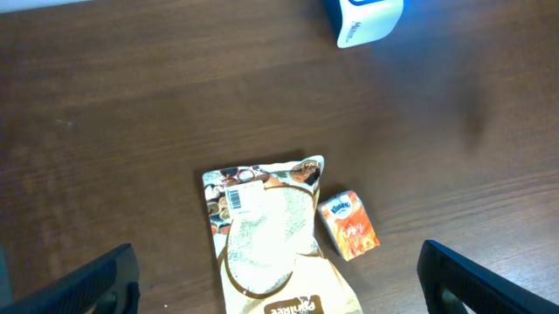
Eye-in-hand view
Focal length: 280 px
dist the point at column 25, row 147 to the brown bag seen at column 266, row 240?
I get 0.322 metres.
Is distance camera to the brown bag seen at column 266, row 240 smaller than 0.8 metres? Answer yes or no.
Yes.
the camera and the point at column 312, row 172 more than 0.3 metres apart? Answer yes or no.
Yes.
